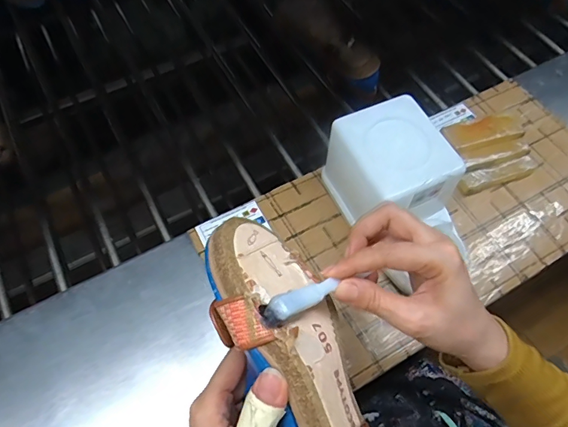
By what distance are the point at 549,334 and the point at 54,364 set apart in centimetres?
131.9

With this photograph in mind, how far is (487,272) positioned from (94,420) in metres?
0.421

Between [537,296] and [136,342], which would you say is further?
[537,296]

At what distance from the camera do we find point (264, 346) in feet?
0.777

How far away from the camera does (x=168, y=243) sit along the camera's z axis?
0.483 meters

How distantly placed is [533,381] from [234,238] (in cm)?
22.9

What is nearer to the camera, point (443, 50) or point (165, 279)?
point (165, 279)

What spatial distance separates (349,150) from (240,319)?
0.225 meters

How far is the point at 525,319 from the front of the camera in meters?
1.241

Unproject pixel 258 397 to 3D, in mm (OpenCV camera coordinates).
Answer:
(-13, 99, 229)

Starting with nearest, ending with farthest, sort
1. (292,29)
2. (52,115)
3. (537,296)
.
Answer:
(292,29) → (52,115) → (537,296)

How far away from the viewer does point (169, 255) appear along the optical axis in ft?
1.557

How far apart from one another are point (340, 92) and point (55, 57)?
0.709 m

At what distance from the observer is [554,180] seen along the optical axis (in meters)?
0.507

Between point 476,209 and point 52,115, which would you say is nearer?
point 476,209

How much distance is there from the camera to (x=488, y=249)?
468 millimetres

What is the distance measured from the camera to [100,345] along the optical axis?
42.5 centimetres

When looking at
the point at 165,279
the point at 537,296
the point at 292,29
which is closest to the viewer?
the point at 165,279

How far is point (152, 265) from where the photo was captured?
1.542ft

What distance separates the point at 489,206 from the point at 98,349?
45.6cm

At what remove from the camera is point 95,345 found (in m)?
0.425

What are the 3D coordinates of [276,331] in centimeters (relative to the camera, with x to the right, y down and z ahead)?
(-0.4, 6.6, 23.7)

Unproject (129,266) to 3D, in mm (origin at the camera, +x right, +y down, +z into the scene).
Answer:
(-170, 58, 471)
